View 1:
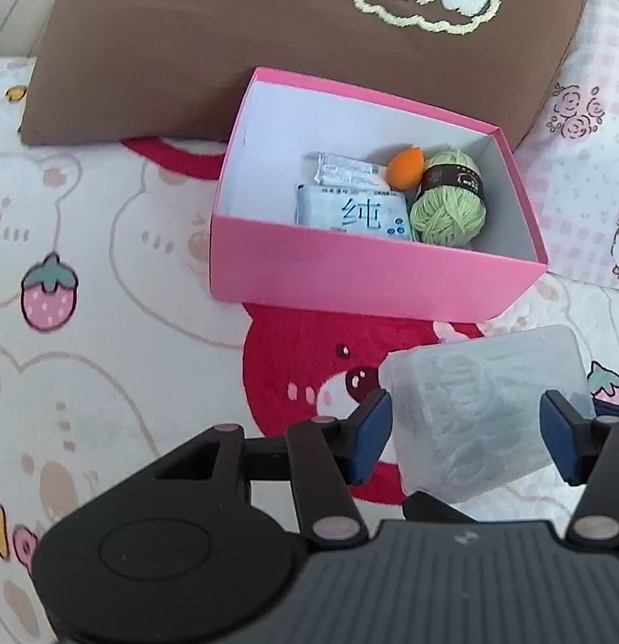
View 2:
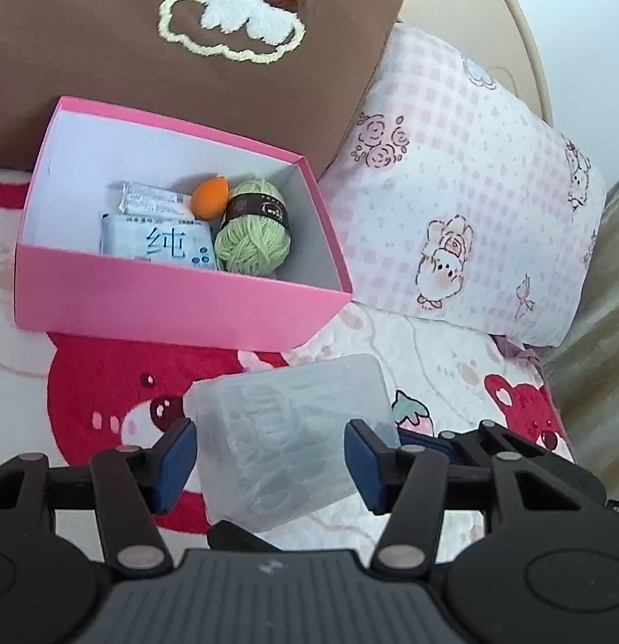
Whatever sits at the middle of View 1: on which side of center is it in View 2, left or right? left
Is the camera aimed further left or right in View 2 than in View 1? right
